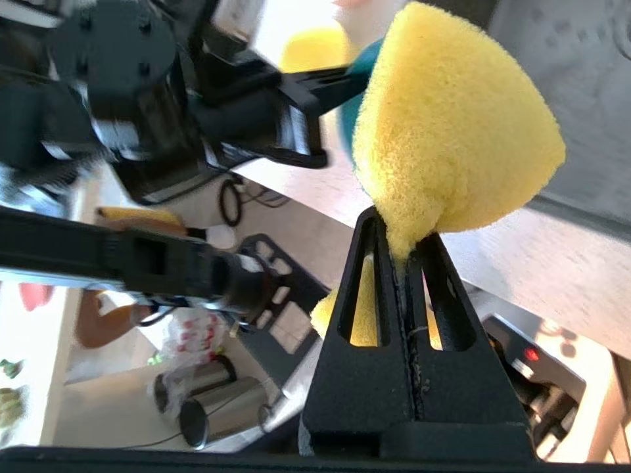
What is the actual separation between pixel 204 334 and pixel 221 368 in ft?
0.625

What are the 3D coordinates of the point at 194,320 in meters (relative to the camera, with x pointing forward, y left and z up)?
(2.105, 0.592, -0.412)

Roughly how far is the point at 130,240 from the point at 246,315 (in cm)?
24.0

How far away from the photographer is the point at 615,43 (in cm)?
55.2

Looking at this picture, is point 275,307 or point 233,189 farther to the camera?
point 233,189

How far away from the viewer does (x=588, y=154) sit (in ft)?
1.893

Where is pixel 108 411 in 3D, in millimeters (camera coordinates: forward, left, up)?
(2037, 972, -823)

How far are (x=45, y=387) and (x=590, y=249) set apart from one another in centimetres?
150.0

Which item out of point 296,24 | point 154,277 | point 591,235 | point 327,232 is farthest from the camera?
point 327,232

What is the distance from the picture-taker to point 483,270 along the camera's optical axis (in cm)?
45.9

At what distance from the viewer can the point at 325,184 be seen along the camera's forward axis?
60.0 centimetres

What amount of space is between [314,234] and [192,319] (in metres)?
0.794

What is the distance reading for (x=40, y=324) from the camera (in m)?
1.379

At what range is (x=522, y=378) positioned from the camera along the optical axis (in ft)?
3.273

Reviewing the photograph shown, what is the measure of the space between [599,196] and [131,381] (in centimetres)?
232.0

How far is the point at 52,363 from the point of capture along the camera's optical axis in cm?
131.0

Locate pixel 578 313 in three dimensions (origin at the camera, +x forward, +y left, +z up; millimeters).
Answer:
(396, -260, -77)

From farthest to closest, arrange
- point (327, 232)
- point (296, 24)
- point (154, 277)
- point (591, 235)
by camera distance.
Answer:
point (327, 232) → point (296, 24) → point (154, 277) → point (591, 235)

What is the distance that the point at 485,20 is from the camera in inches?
25.45

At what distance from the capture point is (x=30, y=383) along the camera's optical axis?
139.9 cm

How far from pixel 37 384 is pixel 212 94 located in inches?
57.22

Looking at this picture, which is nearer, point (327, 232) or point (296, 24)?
point (296, 24)

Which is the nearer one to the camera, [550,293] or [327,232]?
[550,293]
